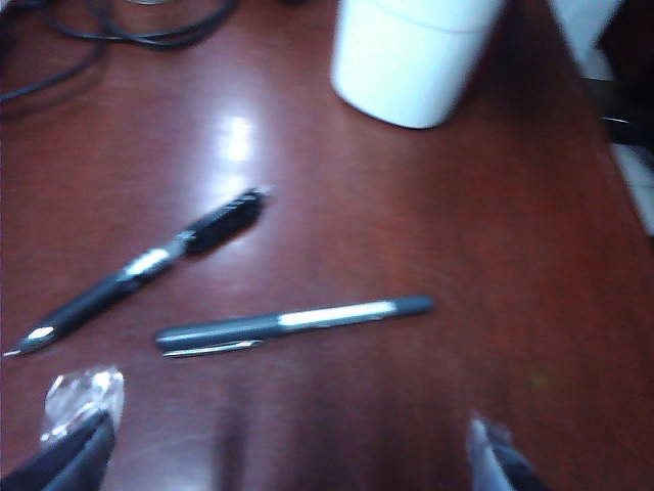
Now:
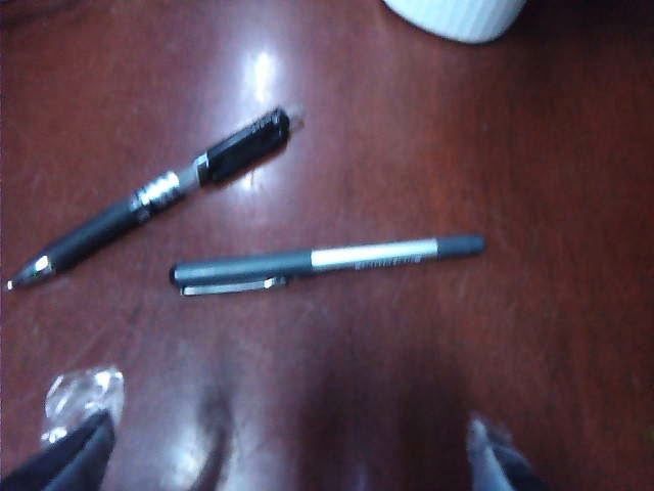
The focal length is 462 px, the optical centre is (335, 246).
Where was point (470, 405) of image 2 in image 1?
[425, 447]
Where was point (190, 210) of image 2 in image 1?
[175, 279]
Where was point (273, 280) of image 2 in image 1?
[248, 341]
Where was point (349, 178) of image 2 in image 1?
[315, 247]
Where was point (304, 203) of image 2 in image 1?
[275, 270]
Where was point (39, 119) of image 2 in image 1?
[38, 201]
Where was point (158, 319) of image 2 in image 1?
[145, 380]
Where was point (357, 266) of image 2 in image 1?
[323, 325]
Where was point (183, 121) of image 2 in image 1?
[168, 200]
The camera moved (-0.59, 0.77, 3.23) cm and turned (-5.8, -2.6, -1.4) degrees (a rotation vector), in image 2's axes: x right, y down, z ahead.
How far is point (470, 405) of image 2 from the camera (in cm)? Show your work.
Same point in image 1: (425, 447)
Lens distortion: small
With the camera's turn undone = (425, 447) rotated by (5.8, 2.6, 1.4) degrees = (439, 397)
Parallax in x = 439 - 470 = -31 px
Pixels from centre = 439 - 335 = 104 px
Depth = (focal length * move right - pixels from centre * move ahead) / parallax = (462 * (-0.59) - 104 * 3.23) / (-31) = (-272.58 - 335.92) / (-31) = -608.5 / (-31) = 19.6 cm
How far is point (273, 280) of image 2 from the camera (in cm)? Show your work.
Same point in image 1: (248, 341)
Lens distortion: small
With the camera's turn undone = (248, 341) rotated by (5.8, 2.6, 1.4) degrees = (269, 291)
Parallax in y = 291 - 280 = 11 px
Pixels from centre = 291 - 246 = 45 px
Depth = (focal length * move down - pixels from centre * move ahead) / parallax = (462 * 0.77 - 45 * 3.23) / 11 = (355.74 - 145.35) / 11 = 210.39 / 11 = 19.1 cm
